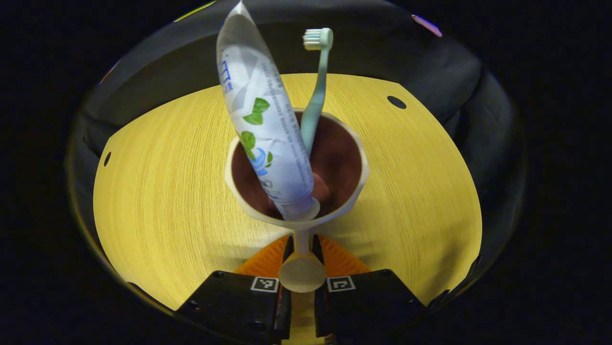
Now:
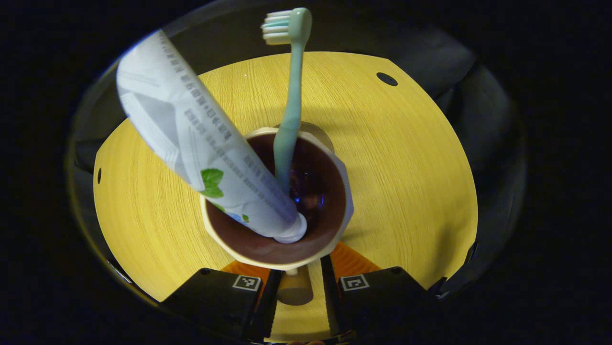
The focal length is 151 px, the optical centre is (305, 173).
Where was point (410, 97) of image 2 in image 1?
[418, 119]
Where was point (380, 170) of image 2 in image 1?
[389, 182]
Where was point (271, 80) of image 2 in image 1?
[293, 96]
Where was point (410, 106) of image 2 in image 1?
[417, 126]
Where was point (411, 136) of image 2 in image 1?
[418, 153]
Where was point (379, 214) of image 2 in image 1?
[388, 224]
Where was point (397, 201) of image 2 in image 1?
[405, 212]
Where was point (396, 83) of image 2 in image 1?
[405, 106]
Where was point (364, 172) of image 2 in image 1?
[373, 182]
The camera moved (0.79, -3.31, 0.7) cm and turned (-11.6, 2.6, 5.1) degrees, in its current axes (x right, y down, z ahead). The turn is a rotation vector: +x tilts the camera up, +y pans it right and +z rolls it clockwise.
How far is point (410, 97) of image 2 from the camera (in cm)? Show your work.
Match in image 1: (418, 119)
Lens distortion: too large to triangulate
Estimated depth ≈ 25.9 cm
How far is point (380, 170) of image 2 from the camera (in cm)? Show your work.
Match in image 1: (389, 182)
Lens distortion: too large to triangulate
Estimated depth ≈ 20.6 cm
